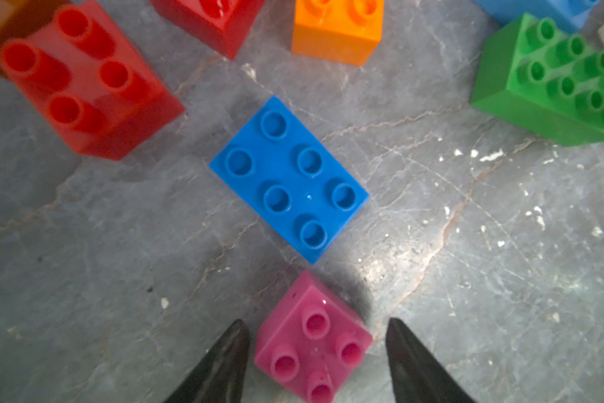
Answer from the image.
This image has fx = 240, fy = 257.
Question: Estimate how far the blue brick at pixel [290, 179] sits to the left or right of the gripper tips.
Answer: left: 0.3 in

Question: How far are the pincers' tips from the pink brick at pixel [312, 349]?
Answer: around 0.5 in

Question: how far do the fingers have to go forward to get to the blue brick at pixel [290, 179]
Answer: around 0.5 in

